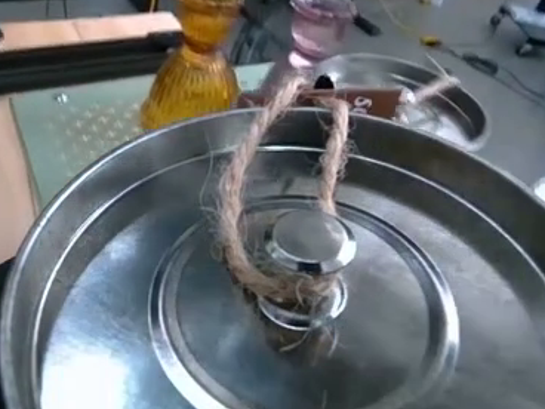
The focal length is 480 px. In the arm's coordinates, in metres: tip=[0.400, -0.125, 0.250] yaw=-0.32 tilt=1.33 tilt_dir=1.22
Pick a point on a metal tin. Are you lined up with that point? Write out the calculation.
Metal tin: at (482, 325)
Spot straight below the gripper: below the image
Offset right in the image: about 0.029 m
Offset up in the image: about -0.031 m (measured parallel to the ground, though from here the point appears above the landing spot)
Image right, in the arm's axes = (cos(yaw), sin(yaw)) = (cos(-0.32), sin(-0.32)) = (0.949, -0.315)
Image up, in the arm's axes = (-sin(yaw), cos(yaw)) = (0.315, 0.949)
Move = offset right * image right + offset up * image up = 0.029 * (0.949, -0.315) + (-0.031) * (0.315, 0.949) = (0.018, -0.039) m
Goal = tip + move = (0.400, -0.125) + (0.018, -0.039) = (0.418, -0.164) m
Distance to move = sqrt(0.018^2 + (-0.039)^2) = 0.043 m
Lined up (within 0.02 m)? 0.043 >= 0.02, so no
